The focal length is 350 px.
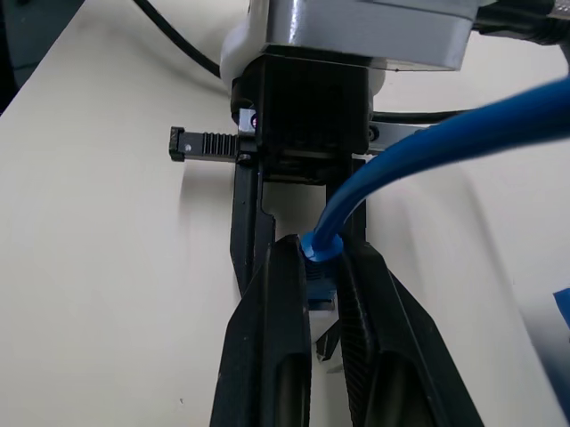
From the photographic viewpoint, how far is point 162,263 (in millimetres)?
147

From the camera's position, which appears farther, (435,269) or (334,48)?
(435,269)

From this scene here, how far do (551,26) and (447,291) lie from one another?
0.385 feet

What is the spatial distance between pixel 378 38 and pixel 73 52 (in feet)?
0.66

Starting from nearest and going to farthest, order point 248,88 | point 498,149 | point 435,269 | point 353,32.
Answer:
point 498,149
point 353,32
point 248,88
point 435,269

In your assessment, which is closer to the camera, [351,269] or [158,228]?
[351,269]

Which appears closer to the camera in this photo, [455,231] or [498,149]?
[498,149]

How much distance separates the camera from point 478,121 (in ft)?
0.14

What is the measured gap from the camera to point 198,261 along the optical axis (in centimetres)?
15.0

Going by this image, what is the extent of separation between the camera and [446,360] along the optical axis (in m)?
0.06

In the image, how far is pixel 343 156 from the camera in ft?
0.39

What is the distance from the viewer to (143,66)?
19.8 cm

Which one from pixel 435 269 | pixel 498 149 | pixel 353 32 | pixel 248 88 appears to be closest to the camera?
pixel 498 149

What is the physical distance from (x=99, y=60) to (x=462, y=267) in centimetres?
22.7

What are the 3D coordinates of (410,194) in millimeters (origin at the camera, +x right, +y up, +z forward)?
(70, 10, 190)

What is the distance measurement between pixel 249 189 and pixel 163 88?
0.347 feet

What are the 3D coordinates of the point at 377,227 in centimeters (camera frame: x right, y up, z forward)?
(4.8, -0.7, 17.6)

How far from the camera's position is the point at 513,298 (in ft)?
0.56

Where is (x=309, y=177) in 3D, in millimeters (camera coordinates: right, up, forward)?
(11, 13, 132)

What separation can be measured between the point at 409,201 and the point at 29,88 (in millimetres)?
213

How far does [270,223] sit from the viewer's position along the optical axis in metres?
0.12

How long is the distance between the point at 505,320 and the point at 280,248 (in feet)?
0.47

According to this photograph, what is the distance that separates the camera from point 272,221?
0.12 m
